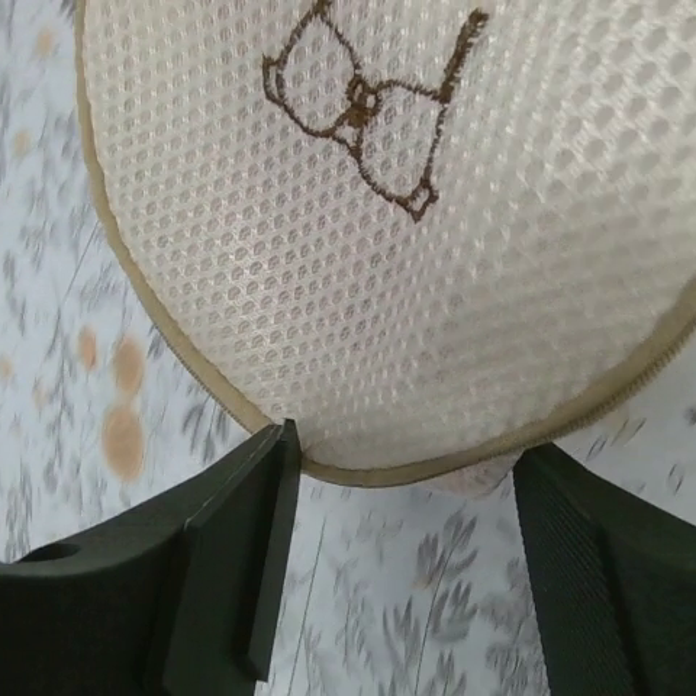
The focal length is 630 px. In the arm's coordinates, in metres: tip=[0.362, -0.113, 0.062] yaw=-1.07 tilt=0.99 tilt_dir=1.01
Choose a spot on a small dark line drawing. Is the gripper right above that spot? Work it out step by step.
Small dark line drawing: at (342, 131)
Spot straight below the gripper: (402, 433)
Gap right in the picture ≈ 0.007 m (measured in the arm's xy plane; from this camera angle, the point appears left of the landing spot)
Gap up in the picture ≈ 0.062 m
Picture right, in the arm's axes = (cos(yaw), sin(yaw)) = (cos(-1.07), sin(-1.07)) = (0.480, -0.877)
Picture up, in the arm's axes = (-sin(yaw), cos(yaw)) = (0.877, 0.480)
Move = gap right × picture right + gap up × picture up = 0.007 × (0.480, -0.877) + 0.062 × (0.877, 0.480) = (0.058, 0.024) m
Target = tip + move = (0.362, -0.113) + (0.058, 0.024) = (0.420, -0.089) m
Length of the move = √(0.058² + 0.024²) = 0.063 m
Lined up (within 0.02 m)? 0.063 ≥ 0.02, so no
